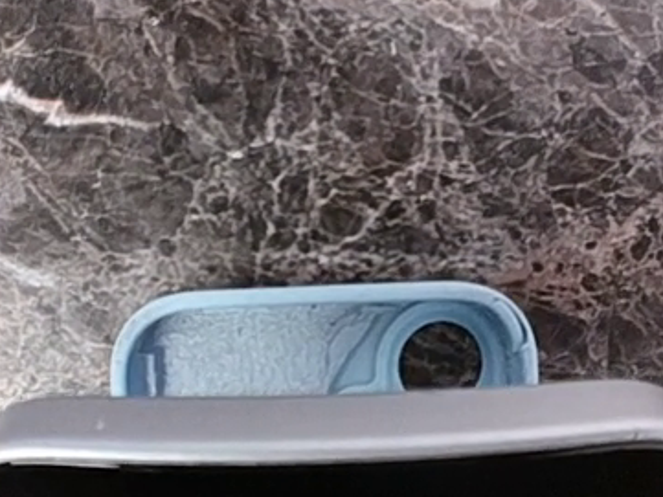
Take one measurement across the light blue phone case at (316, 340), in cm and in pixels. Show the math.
Physical size ≈ 7.8 cm
Edges: (114, 348), (531, 332)
Size in the image = √((531 - 114)² + (348 - 332)²) = 417 px
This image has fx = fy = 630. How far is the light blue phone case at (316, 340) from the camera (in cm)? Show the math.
Distance = focal length × physical size / size in the image = 630 × 7.8 / 417 = 11.8 cm
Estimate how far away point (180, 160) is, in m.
0.115
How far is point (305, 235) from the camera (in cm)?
11.7
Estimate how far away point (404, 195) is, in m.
0.118
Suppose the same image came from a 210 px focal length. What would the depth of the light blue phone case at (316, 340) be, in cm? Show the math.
Distance = focal length × physical size / size in the image = 210 × 7.8 / 417 = 3.9 cm
